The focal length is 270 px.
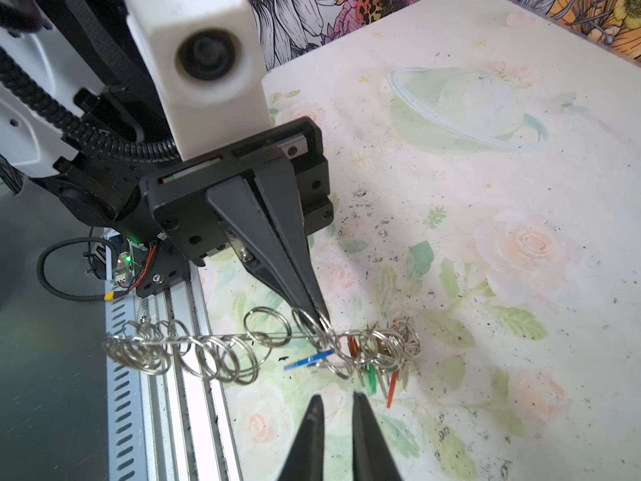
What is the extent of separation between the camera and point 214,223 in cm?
15.7

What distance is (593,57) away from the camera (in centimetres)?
41.4

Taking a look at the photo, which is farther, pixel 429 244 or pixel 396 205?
pixel 396 205

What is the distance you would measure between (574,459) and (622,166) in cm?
32.7

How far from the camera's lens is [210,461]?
264 millimetres

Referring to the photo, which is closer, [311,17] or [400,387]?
[400,387]

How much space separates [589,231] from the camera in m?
0.289

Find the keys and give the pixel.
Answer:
(369, 379)

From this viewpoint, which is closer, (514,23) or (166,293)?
(166,293)

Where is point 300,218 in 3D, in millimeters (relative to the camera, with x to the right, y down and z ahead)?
(-10, -10, 135)

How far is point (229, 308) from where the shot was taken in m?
0.337

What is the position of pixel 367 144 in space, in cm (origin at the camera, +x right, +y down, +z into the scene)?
(7.4, -13.8, 42.3)

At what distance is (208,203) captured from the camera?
136mm

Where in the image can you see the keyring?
(209, 346)

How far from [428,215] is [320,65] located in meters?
0.386

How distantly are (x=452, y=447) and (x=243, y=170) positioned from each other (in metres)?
0.272

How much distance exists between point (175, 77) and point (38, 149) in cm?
25.6

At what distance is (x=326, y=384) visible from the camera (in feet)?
0.895

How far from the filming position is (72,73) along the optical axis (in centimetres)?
20.1
